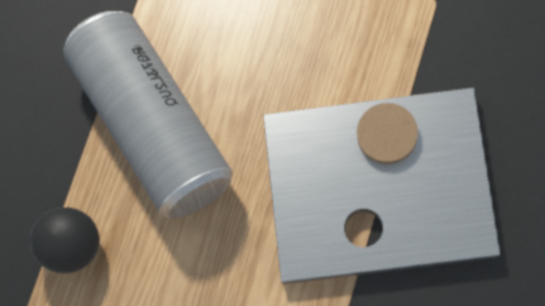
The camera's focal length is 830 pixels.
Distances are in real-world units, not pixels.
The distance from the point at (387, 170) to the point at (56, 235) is 0.21 metres.
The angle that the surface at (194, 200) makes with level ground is 90 degrees.
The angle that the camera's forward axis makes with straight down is 17 degrees.
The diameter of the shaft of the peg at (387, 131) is 0.04 metres.
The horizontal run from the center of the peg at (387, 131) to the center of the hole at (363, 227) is 0.06 metres.
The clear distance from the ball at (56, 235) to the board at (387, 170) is 0.11 metres.
